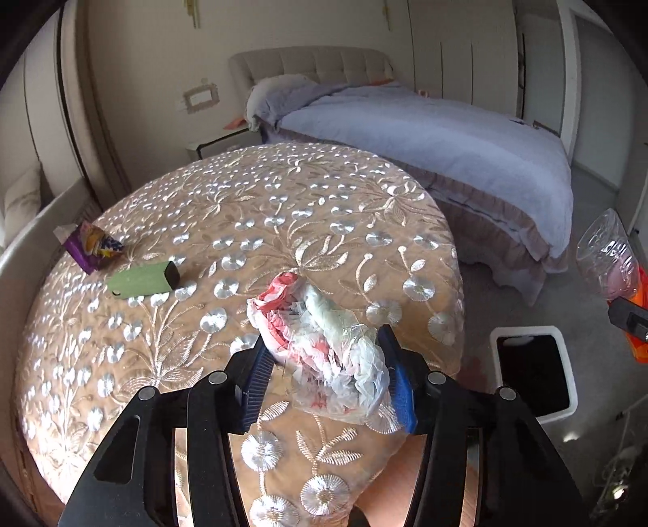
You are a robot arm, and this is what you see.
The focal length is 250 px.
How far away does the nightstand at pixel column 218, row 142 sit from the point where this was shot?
135.2 cm
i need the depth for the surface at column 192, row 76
121.6 cm
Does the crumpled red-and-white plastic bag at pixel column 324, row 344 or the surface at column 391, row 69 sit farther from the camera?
The surface at column 391, row 69
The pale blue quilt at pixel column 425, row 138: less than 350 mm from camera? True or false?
False
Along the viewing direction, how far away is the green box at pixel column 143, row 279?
19.6 cm
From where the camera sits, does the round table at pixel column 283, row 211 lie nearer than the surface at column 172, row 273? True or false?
False
